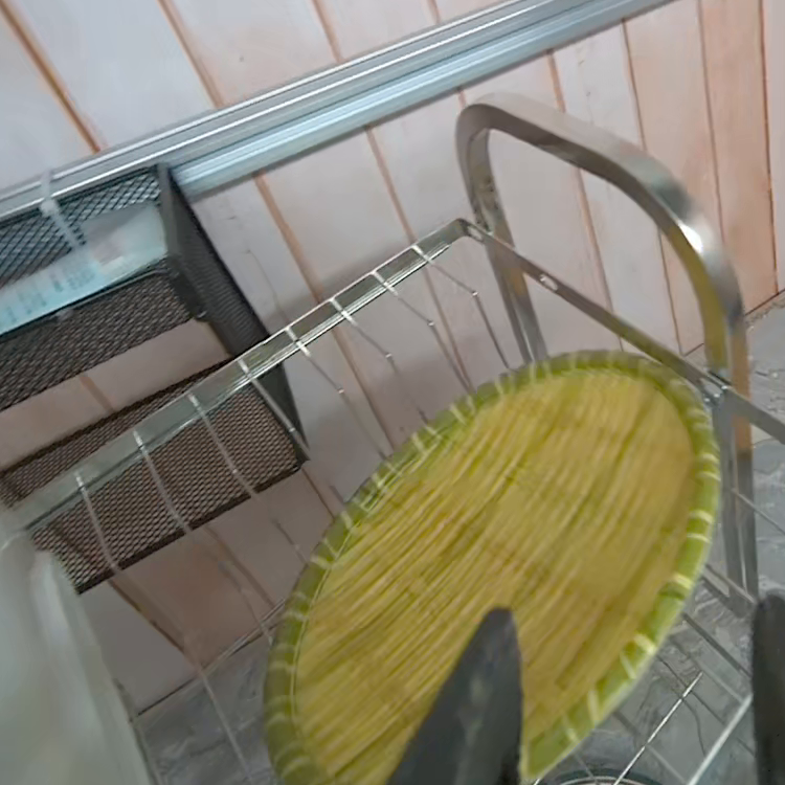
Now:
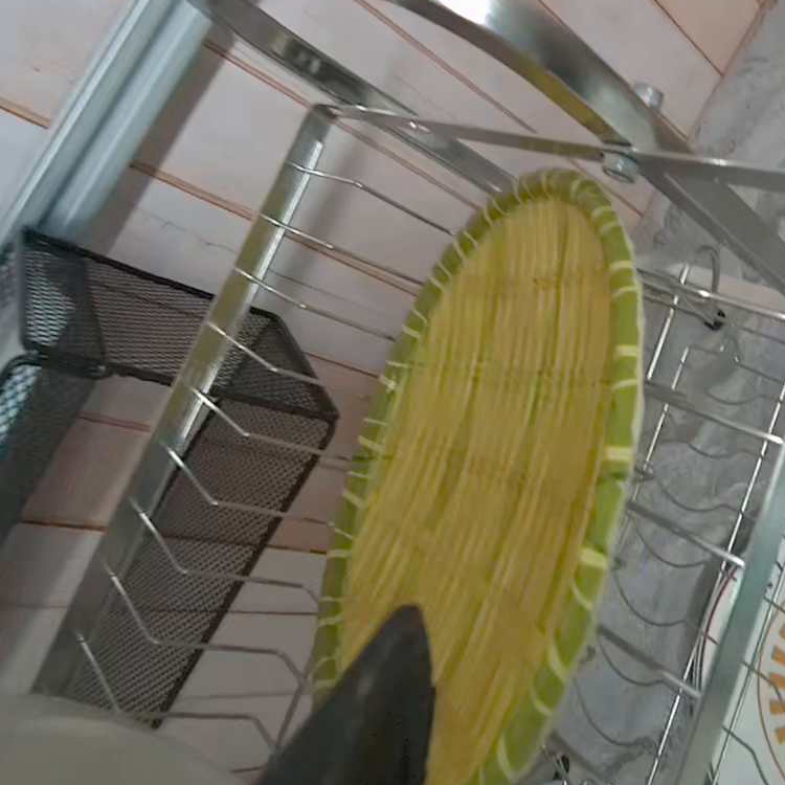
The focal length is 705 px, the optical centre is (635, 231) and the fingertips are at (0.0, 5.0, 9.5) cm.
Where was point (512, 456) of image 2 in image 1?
[536, 552]
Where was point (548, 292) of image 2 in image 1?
[614, 444]
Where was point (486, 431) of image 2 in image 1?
[509, 523]
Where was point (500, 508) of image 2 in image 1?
[513, 588]
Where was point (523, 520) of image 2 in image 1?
[541, 605]
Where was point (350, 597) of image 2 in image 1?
[320, 602]
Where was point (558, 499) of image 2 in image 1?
[588, 599]
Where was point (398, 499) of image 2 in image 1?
[393, 542]
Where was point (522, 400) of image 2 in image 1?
[559, 513]
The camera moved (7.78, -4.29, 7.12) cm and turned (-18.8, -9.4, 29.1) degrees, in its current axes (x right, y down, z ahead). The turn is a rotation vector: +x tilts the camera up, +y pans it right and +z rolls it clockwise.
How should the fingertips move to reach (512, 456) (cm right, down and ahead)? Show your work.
In image 1: (536, 552)
Lens distortion: small
Corrected for the turn = (536, 552) rotated by (18.8, 9.4, -29.1) degrees = (752, 290)
Parallax in x = 752 − 512 = 240 px
Pixels from centre = 752 − 635 = 117 px
Depth = (focal length × move right − pixels from centre × move ahead) / parallax = (705 × 7.78 − 117 × 7.12) / 240 = (5484.9 − 833.04) / 240 = 4651.86 / 240 = 19.4 cm
Right of the camera ≈ -3.4 cm
Down from the camera ≈ 5.8 cm
Offset = (right, down, depth) − fingertips = (-3.4, 5.8, 19.4) − (0.0, 5.0, 9.5) = (-3.4, 0.8, 9.9) cm
Between the fingers? no
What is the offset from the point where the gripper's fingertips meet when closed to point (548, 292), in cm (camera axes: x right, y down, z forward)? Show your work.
In image 1: (614, 444)
Lens distortion: small
Corrected for the turn = (614, 444) rotated by (18.8, 9.4, -29.1) degrees = (772, 172)
Parallax in x = 772 − 548 = 224 px
Pixels from centre = 772 − 635 = 137 px
Depth = (focal length × move right − pixels from centre × move ahead) / parallax = (705 × 7.78 − 137 × 7.12) / 224 = (5484.9 − 975.44) / 224 = 4509.46 / 224 = 20.1 cm
Right of the camera = (x − centre x) × depth / focal length = (548 − 635) × 20.1 / 705 = -2.5 cm
Down from the camera = (y − centre y) × depth / focal length = (292 − 231) × 20.1 / 705 = 1.7 cm
Offset = (right, down, depth) − fingertips = (-2.5, 1.7, 20.1) − (0.0, 5.0, 9.5) = (-2.5, -3.3, 10.6) cm
Between the fingers? no
